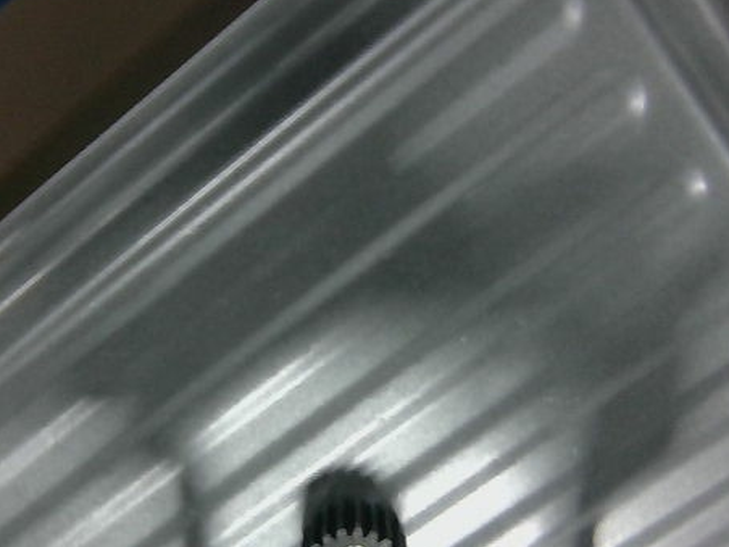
<question>Is the surface at 463,533 less than 4.7 in from the camera? Write 1 for yes and 0 for no.</question>
<answer>0</answer>
<question>Is the surface at 552,420 less than 13 in from the camera? Write 1 for yes and 0 for no.</question>
<answer>1</answer>
<question>Is the surface at 345,52 less than 3 in from the camera? Write 1 for yes and 0 for no.</question>
<answer>0</answer>
<question>Is the surface at 502,326 less than 3.4 in from the camera? Write 1 for yes and 0 for no.</question>
<answer>0</answer>
<question>Is the surface at 355,326 less than 10 in from the camera? Write 1 for yes and 0 for no.</question>
<answer>1</answer>
<question>Is the surface at 242,55 less than 4 in from the camera? Write 1 for yes and 0 for no.</question>
<answer>0</answer>
